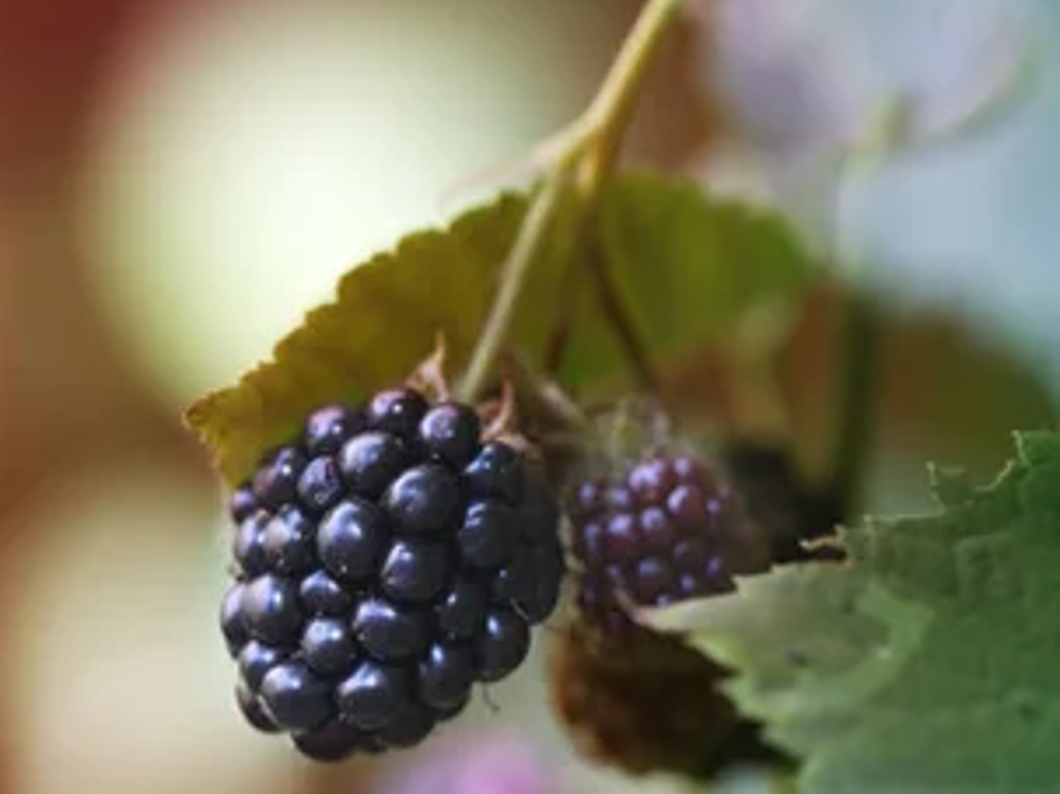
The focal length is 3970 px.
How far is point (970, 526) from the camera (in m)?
0.21
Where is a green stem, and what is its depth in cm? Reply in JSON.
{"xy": [585, 155], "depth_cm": 23.6}
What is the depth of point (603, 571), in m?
0.23
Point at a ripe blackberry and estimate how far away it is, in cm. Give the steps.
Location: (386, 571)
Opposite edges: (278, 729), (488, 428)
Size in pixels = √((488 - 278)² + (729 - 428)²) = 367 px
Real size ≈ 2.0 cm
Distance = focal length · real size / size in pixels = 3970 · 2.0 / 367 = 21.6 cm
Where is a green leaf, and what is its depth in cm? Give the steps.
Location: (453, 292)
Opposite edges: (187, 417), (788, 229)
Size in pixels = √((788 - 187)² + (417 - 229)²) = 630 px
Real size ≈ 3.8 cm
Distance = focal length · real size / size in pixels = 3970 · 3.8 / 630 = 23.9 cm
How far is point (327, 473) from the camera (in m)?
0.22
